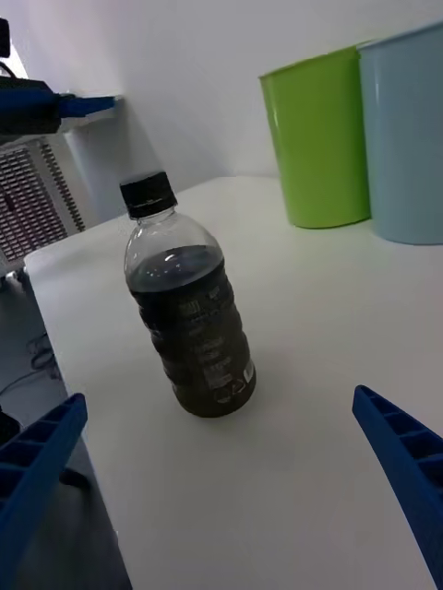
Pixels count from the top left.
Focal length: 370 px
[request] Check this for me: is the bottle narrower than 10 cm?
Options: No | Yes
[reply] Yes
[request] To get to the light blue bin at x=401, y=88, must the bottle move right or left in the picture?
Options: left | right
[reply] right
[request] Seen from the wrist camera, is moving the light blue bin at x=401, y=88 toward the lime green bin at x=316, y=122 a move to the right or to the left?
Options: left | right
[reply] left
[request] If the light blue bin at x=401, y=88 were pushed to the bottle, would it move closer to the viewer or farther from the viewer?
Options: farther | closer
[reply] closer
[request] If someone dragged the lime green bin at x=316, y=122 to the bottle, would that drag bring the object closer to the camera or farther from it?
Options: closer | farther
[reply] closer
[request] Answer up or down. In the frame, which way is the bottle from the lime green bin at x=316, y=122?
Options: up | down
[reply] down
